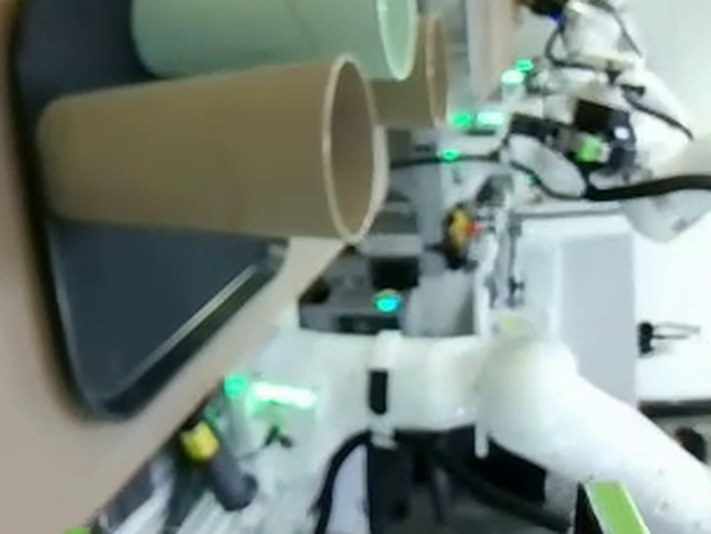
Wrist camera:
camera-to-point at (155, 514) distance:
82.4 cm
distance to the point at (560, 319) minus distance to the mint cup at (263, 15):
204.2 cm
camera range to the point at (602, 322):
245.2 cm
the mint cup at (263, 15) to the tray at (146, 333) dist:
20.8 cm
